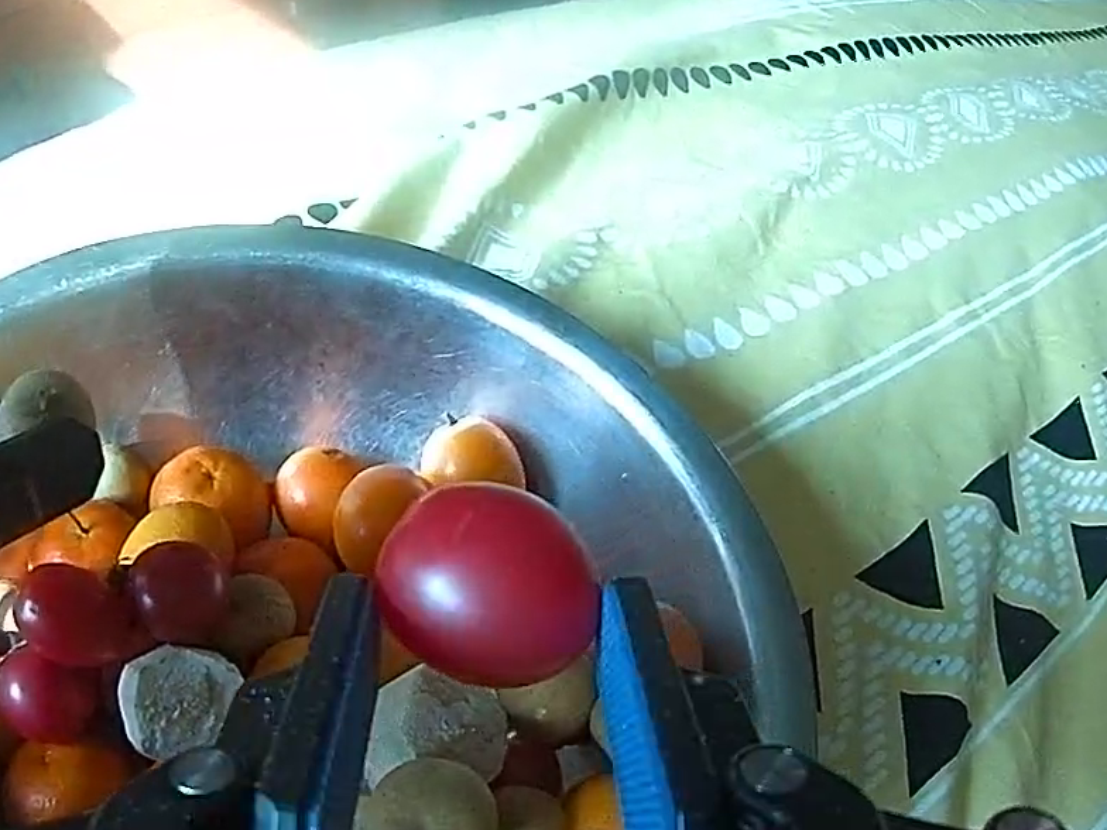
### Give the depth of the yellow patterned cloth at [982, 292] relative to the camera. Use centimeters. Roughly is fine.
The depth is 39cm.

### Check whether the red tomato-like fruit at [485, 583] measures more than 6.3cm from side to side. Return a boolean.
false

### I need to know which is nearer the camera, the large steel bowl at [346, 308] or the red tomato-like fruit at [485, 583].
The red tomato-like fruit sits closer.

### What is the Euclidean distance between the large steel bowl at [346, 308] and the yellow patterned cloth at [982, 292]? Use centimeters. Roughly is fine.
Looks like 32cm.

